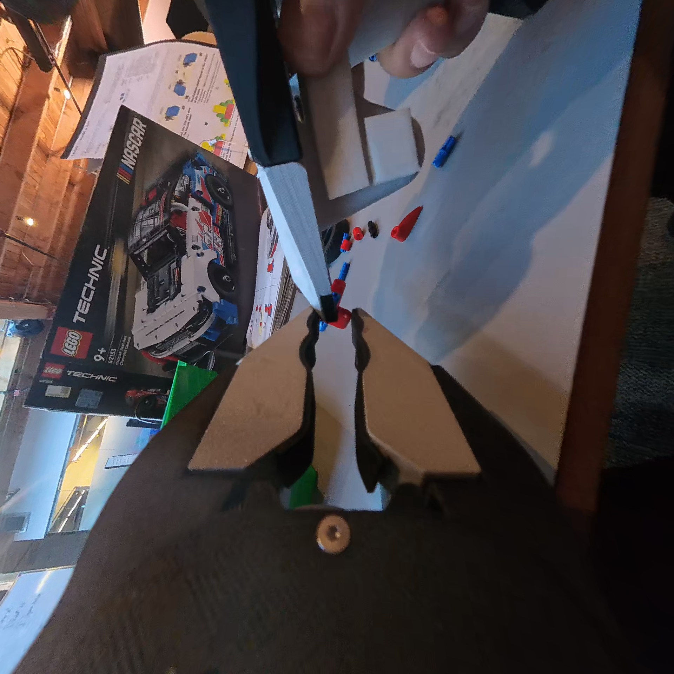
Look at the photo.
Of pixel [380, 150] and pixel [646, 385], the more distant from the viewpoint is pixel [646, 385].
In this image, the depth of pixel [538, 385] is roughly 10 cm.
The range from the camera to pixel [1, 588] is 381 cm.
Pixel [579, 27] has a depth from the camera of 11 cm.
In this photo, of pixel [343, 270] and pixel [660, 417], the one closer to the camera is pixel [343, 270].
